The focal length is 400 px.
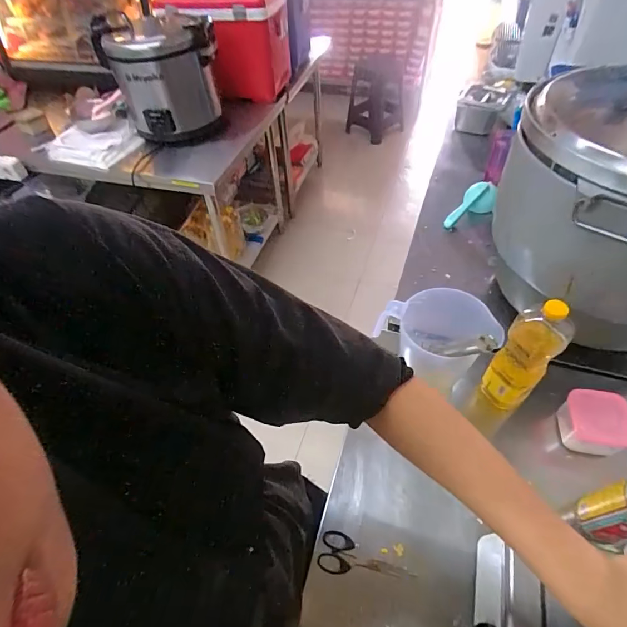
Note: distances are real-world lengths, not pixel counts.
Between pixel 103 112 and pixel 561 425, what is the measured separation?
5.927 ft

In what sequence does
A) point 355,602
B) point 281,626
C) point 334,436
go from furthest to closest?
point 334,436 → point 355,602 → point 281,626

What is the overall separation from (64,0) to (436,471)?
2.244 metres

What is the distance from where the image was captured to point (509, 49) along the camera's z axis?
5.681ft

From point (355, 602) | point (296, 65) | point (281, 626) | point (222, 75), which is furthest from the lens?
point (296, 65)

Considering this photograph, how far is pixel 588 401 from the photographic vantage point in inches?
27.25

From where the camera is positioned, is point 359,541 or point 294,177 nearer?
point 359,541

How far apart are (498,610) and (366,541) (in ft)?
0.648

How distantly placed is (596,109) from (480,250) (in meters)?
0.382

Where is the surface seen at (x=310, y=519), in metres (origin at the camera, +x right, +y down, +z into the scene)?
(-0.004, 0.336, 0.646)

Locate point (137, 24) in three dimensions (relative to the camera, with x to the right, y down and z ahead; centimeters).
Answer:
(-65.5, -107.5, 149.4)

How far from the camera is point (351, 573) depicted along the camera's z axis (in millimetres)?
606

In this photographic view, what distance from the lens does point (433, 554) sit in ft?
2.043

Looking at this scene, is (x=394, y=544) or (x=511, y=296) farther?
(x=511, y=296)

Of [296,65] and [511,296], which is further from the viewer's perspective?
[296,65]

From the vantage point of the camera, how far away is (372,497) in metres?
0.680

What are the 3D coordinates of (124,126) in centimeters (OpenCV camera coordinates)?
(-74.2, -73.8, 157.5)

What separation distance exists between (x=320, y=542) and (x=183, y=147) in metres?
1.520

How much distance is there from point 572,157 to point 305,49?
6.425ft

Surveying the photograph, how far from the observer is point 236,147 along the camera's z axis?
5.333ft

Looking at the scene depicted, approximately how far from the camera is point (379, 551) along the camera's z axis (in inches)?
24.69

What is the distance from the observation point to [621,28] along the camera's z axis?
134.6cm

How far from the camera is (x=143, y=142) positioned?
5.232 ft
